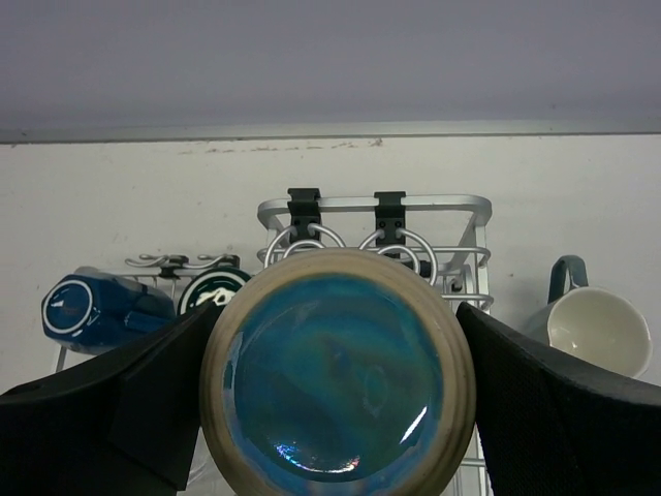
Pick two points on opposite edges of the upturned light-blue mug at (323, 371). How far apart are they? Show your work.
Physical size: about 7.8 cm
Edges: (200, 371), (473, 371)
Apparent size = 473 - 200 = 273 px
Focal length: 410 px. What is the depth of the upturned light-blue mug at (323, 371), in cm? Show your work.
Distance = focal length * physical size / apparent size = 410 * 7.8 / 273 = 11.7 cm
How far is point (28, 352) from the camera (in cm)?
51.1
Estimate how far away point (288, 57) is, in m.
0.465
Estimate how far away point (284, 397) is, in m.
0.114
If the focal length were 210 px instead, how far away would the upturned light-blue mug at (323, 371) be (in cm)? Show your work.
Distance = focal length * physical size / apparent size = 210 * 7.8 / 273 = 6.0 cm
